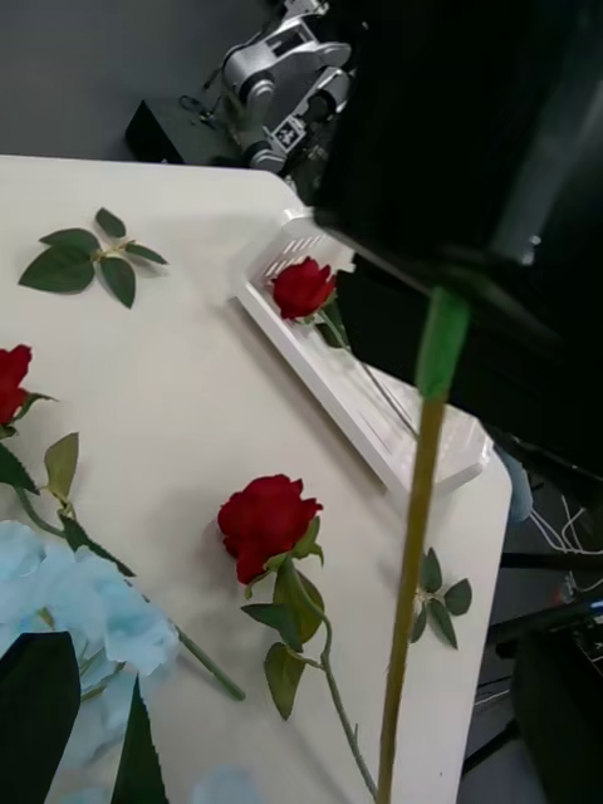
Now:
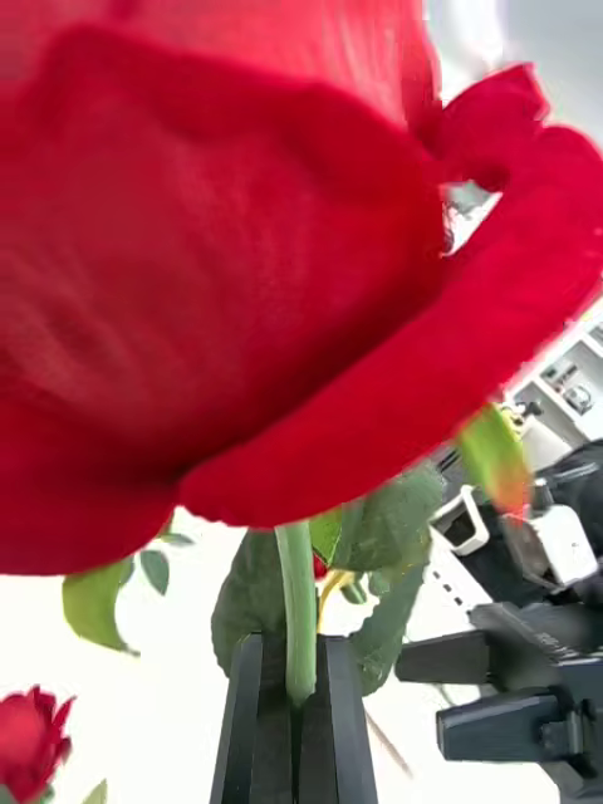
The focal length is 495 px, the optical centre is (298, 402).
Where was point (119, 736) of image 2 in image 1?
[89, 414]
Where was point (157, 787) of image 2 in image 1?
[133, 460]
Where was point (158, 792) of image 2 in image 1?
[134, 464]
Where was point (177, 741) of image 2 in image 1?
[152, 428]
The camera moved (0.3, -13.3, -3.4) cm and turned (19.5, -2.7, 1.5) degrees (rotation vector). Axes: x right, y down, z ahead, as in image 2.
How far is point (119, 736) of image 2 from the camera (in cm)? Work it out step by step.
Match in image 1: (89, 414)
Lens distortion: too large to triangulate
Estimated depth ≈ 40.0 cm
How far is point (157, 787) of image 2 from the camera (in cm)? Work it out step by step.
Match in image 1: (133, 460)
Lens distortion: too large to triangulate
Estimated depth ≈ 39.2 cm
